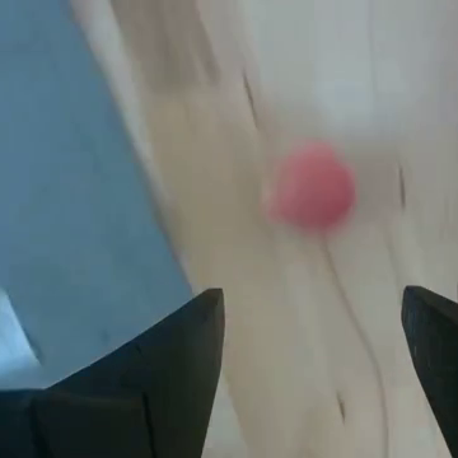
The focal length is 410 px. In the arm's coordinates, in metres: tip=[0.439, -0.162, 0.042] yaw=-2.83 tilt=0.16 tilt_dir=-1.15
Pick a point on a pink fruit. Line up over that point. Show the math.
Pink fruit: pixel (313, 187)
Going straight down, the gripper lands at: (304, 252)
Offset right in the picture ≈ 0.003 m
Offset up in the picture ≈ 0.026 m
Picture right, in the arm's axes = (cos(yaw), sin(yaw)) = (cos(-2.83), sin(-2.83)) = (-0.952, -0.307)
Picture up, in the arm's axes = (-sin(yaw), cos(yaw)) = (0.307, -0.952)
Move = offset right · picture right + offset up · picture up = 0.003 · (-0.952, -0.307) + 0.026 · (0.307, -0.952) = (0.005, -0.026) m
New position = tip + move = (0.439, -0.162) + (0.005, -0.026) = (0.444, -0.188) m
Length of the move = √(0.005² + (-0.026)²) = 0.026 m
Lined up already (within 0.02 m)? 0.026 ≥ 0.02, so no
